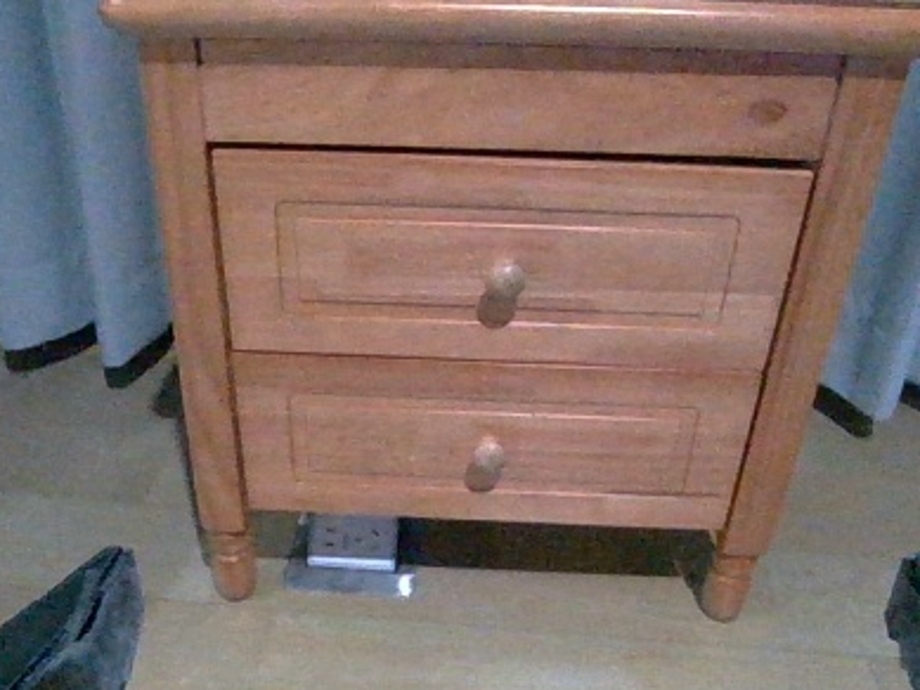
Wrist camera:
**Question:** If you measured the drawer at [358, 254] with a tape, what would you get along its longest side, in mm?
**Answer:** 346 mm

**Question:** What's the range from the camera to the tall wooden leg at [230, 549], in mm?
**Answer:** 734 mm

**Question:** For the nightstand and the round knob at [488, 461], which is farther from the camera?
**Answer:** The round knob

